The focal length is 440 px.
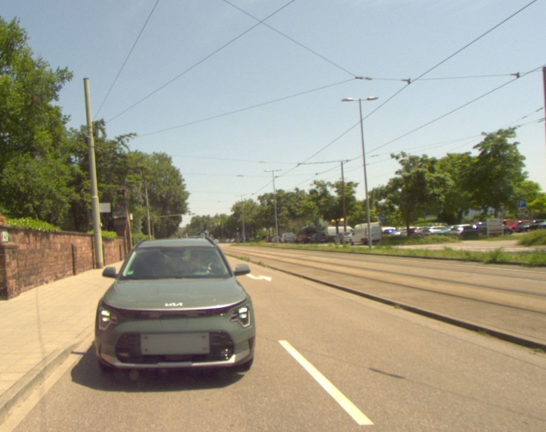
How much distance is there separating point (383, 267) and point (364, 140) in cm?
1335

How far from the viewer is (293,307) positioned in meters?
10.4

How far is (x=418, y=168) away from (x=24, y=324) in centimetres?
4440

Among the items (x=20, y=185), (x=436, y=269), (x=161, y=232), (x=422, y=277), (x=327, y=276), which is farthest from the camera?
(x=161, y=232)

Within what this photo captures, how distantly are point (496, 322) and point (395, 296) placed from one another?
3.49 m

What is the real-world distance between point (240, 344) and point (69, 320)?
5.71 m

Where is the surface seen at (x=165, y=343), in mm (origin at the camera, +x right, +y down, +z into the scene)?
(-1077, 1250, 4133)

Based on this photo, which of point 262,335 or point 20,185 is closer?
point 262,335

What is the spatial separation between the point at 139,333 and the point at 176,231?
2933 inches

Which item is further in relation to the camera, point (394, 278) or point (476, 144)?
point (476, 144)

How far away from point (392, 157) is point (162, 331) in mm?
47688

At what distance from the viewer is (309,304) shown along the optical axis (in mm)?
11106

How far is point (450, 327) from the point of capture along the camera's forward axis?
7.96m

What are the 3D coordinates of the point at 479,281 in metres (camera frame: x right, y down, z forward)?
(5.51, 1.89, 13.60)

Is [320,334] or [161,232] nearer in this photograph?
[320,334]

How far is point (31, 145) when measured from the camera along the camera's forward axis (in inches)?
1282

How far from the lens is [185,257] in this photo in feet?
19.7

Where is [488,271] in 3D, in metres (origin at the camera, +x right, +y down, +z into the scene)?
(6.86, 1.92, 16.26)

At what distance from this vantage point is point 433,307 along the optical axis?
32.3ft

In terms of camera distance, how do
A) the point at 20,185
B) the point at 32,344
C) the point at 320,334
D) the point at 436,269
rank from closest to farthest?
1. the point at 32,344
2. the point at 320,334
3. the point at 436,269
4. the point at 20,185

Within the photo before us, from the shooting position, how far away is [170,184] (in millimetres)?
74574

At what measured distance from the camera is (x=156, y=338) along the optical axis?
4.11 m

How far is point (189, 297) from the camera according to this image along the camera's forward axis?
5.02 metres
